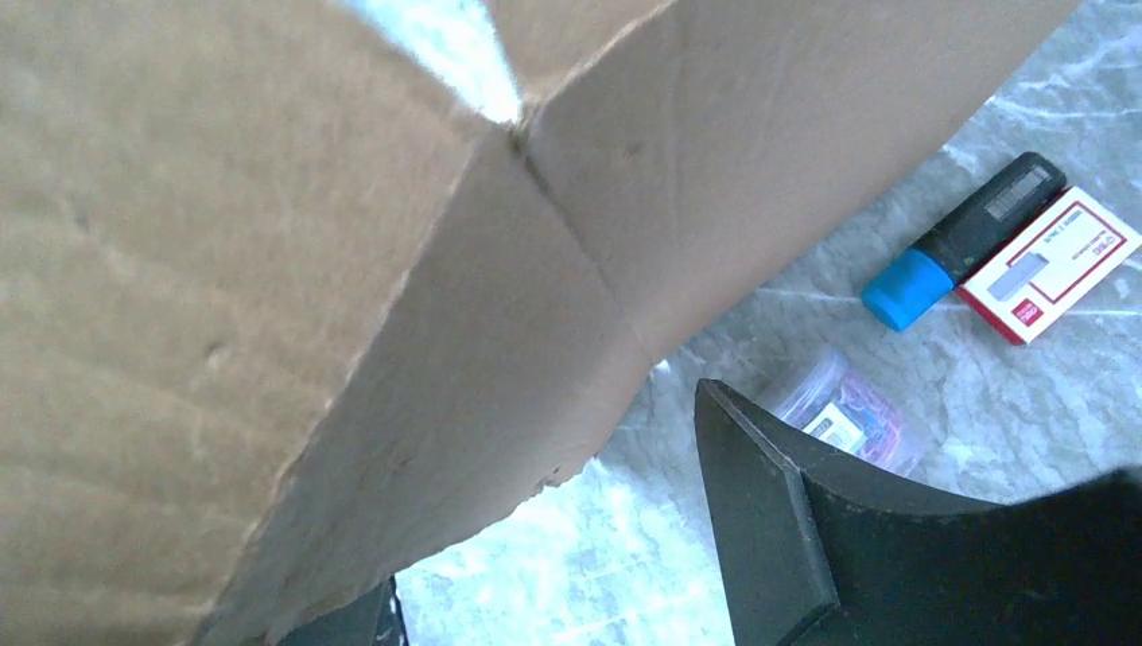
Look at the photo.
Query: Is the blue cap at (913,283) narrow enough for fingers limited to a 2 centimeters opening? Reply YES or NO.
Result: NO
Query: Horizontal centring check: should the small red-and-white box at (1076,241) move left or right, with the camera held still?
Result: left
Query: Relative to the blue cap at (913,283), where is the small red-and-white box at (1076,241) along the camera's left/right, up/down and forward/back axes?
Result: right 6.8 centimeters, up 1.8 centimeters, back 1.1 centimeters
